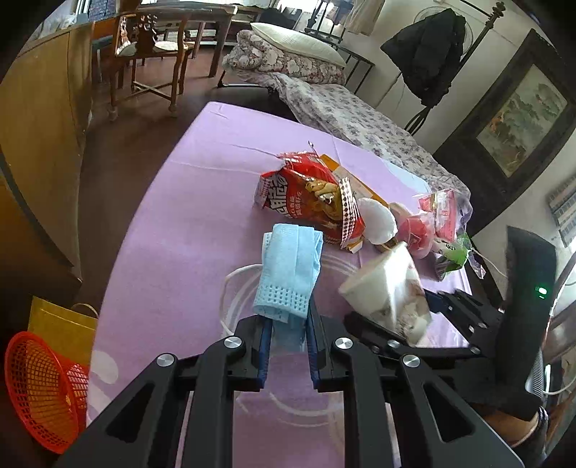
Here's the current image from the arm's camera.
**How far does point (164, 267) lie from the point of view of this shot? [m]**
Roughly 0.150 metres.

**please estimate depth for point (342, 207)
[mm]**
Somewhere near 152 millimetres.

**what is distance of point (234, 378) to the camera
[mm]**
Roughly 65 millimetres.

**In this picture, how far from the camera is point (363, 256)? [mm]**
Approximately 226 millimetres.

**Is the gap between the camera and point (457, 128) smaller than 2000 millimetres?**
Yes

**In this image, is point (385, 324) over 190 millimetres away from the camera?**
No

